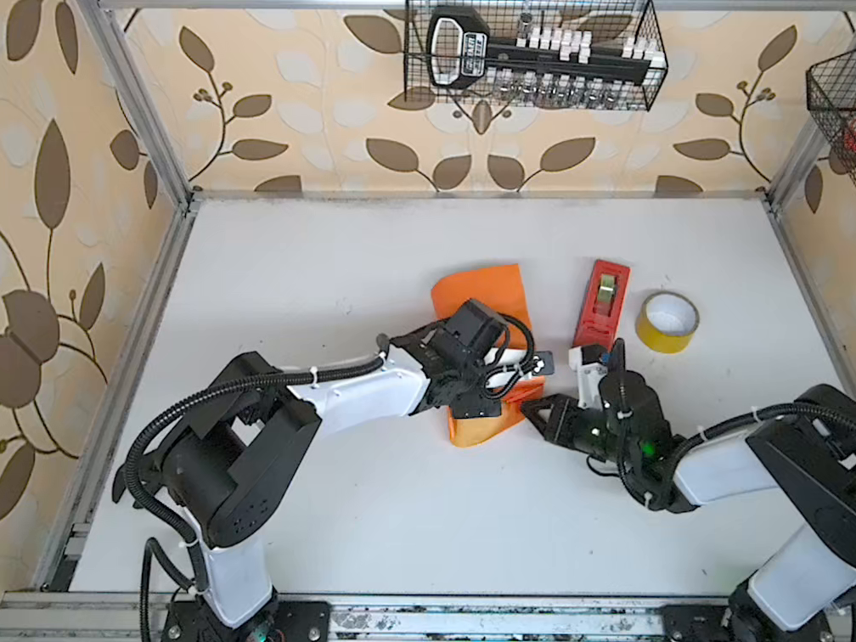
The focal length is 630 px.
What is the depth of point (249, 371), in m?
0.517
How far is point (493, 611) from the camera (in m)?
0.780
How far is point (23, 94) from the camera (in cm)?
81.6
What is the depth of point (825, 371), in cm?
99.4
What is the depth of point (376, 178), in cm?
122.6
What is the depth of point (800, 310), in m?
1.068
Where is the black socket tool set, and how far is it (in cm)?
(541, 64), 85.7 cm
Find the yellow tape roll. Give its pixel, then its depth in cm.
(667, 321), 103.1 cm
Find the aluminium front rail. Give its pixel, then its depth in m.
(29, 636), 0.771 m
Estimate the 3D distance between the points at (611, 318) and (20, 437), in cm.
84.8
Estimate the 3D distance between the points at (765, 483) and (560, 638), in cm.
36.2
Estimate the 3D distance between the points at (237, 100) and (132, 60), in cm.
17.4
